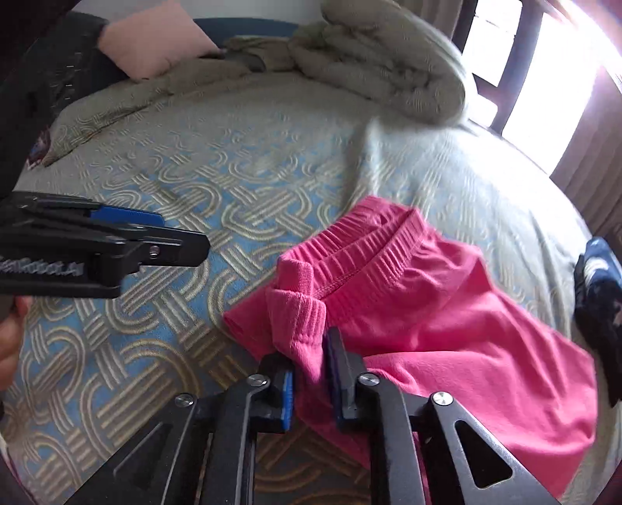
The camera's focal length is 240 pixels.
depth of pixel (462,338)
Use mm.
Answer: About 129mm
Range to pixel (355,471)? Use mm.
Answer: About 99mm
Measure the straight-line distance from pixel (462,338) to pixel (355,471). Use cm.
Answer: About 10.7cm
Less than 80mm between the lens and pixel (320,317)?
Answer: Nope
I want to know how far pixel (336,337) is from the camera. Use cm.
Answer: About 10.4cm
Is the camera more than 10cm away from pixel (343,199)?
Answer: Yep
